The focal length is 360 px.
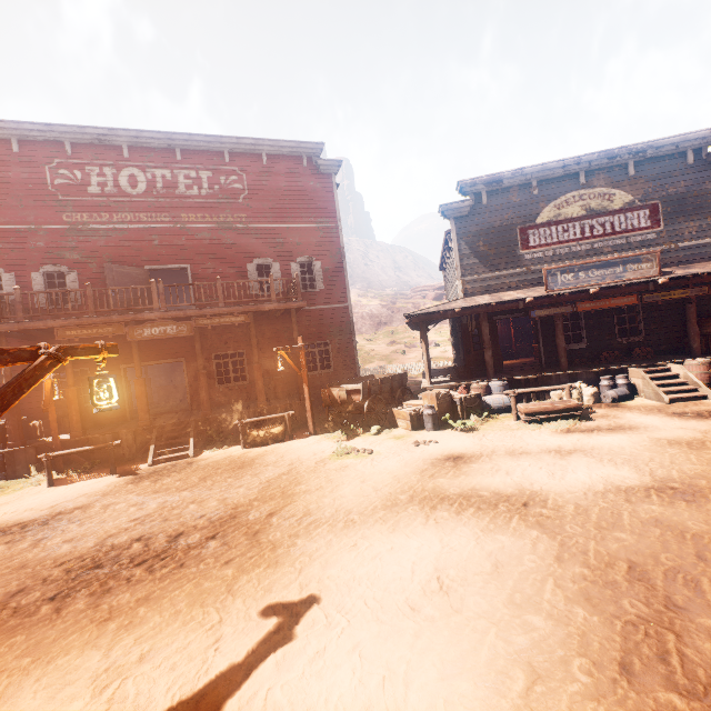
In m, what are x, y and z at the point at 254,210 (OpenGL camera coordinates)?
(-4.67, 6.73, -16.50)

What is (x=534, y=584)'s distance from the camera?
3.71 meters

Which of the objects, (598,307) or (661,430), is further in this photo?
(598,307)

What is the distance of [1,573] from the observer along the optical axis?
536 cm

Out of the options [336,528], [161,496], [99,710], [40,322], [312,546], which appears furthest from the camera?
[40,322]

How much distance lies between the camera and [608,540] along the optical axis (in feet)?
14.1

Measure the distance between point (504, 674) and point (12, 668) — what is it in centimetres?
461

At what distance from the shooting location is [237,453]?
10.9 meters

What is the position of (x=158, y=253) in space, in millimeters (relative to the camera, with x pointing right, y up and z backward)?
(-8403, 4332, -15148)

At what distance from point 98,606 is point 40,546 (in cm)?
301

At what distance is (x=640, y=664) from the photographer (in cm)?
273

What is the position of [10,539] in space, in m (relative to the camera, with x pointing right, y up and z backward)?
(-6.41, -3.42, -6.61)

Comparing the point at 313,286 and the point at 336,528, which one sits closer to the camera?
the point at 336,528

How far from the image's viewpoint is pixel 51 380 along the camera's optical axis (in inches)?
400

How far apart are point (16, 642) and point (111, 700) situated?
1.82 m

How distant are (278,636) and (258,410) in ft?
34.5

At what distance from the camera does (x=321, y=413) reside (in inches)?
602

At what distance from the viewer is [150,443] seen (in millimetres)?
12391

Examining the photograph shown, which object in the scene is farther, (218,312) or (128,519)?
(218,312)

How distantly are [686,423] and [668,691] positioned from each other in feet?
26.7

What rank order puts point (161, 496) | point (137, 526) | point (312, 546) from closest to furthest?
point (312, 546) < point (137, 526) < point (161, 496)

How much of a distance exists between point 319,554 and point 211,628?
1505 mm

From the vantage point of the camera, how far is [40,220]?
45.5ft
